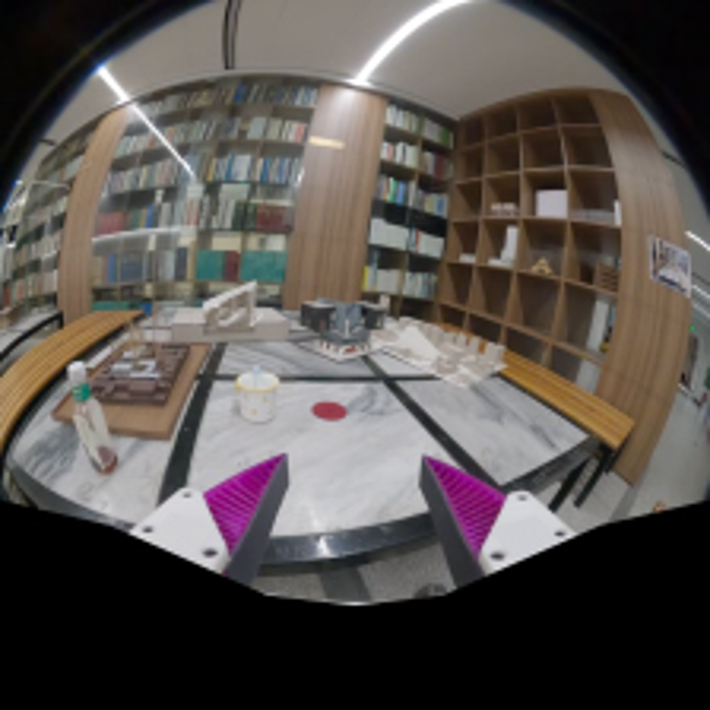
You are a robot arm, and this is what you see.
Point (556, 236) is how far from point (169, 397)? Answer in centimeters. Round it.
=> 291 cm
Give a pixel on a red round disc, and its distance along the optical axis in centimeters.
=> (334, 410), 70 cm
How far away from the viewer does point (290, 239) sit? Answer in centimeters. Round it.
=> 239 cm
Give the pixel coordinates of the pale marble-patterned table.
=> (318, 470)
